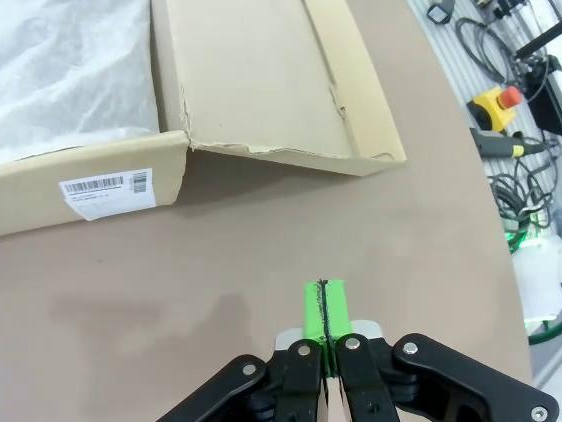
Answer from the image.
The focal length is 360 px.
Q: distance between pixel x=145, y=33 and pixel x=75, y=173? Give it in mm. Number only.
=> 134
Q: distance between pixel x=75, y=14 and pixel x=519, y=302? Give it in mm. Number only.
=> 557
Q: distance between pixel x=468, y=324 and pixel x=507, y=348? Give it in mm. Number only.
=> 92
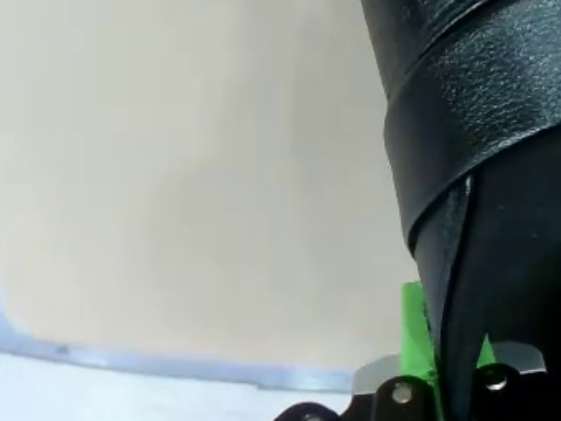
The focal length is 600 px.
Q: distance between pixel x=287, y=306 and pixel x=98, y=268? Give it in mm. Number only.
=> 101
Q: distance between pixel x=93, y=273 and pixel x=126, y=240? Give it in mm. Number only.
=> 31
Q: distance between pixel x=81, y=228 and pixel x=15, y=78? Give it in mm. Number only.
=> 82
